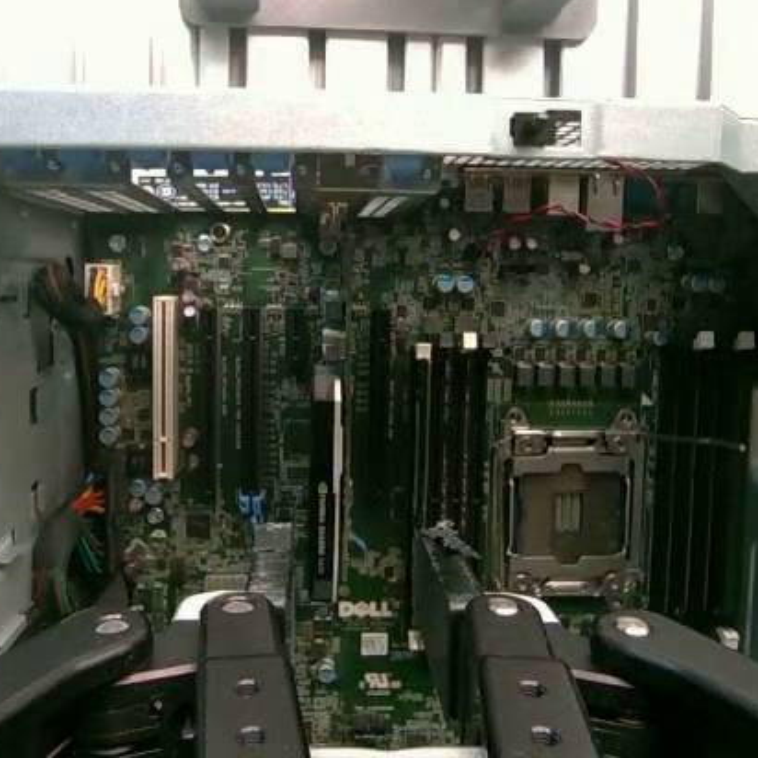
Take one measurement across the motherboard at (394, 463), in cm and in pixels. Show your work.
True size ≈ 25.9 cm
Opposite edges: (127, 484), (656, 443)
Size in pixels = √((656 - 127)² + (484 - 443)²) = 531 px
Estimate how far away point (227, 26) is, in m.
0.36
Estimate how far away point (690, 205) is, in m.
0.34
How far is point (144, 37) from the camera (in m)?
0.36
